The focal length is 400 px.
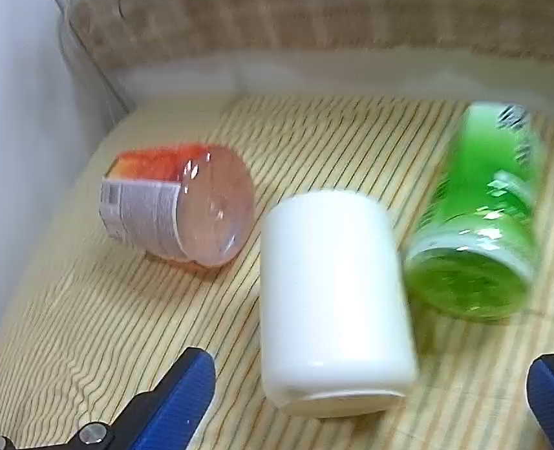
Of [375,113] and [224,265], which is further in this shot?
[375,113]

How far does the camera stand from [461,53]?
25.1 centimetres

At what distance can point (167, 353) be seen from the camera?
0.858 ft

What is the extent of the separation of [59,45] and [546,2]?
1.791 feet

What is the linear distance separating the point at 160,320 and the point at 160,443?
209 millimetres

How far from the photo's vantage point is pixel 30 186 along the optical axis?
1.509ft

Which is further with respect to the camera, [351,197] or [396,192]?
[396,192]

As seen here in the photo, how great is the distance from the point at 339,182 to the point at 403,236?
7.0 cm

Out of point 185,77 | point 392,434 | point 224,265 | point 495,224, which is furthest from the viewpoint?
point 185,77

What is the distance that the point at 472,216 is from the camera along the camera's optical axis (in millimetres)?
161

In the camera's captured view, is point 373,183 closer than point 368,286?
No

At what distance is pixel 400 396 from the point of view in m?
0.149

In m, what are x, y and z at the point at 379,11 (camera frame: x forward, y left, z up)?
(0.253, -0.067, 0.157)

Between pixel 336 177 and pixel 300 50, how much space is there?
5.06 inches

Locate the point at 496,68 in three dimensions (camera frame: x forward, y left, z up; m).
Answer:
(0.244, -0.155, 0.119)

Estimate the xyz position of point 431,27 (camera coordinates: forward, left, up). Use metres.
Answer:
(0.243, -0.103, 0.143)

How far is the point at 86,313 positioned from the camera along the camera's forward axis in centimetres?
31.6

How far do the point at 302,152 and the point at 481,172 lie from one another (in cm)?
17.1

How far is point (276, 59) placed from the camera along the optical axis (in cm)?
35.4

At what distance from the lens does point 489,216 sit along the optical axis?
0.158m

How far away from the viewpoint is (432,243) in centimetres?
16.4

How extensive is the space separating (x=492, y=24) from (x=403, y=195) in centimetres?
13.7

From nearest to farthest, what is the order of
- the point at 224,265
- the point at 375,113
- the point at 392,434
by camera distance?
the point at 392,434, the point at 224,265, the point at 375,113
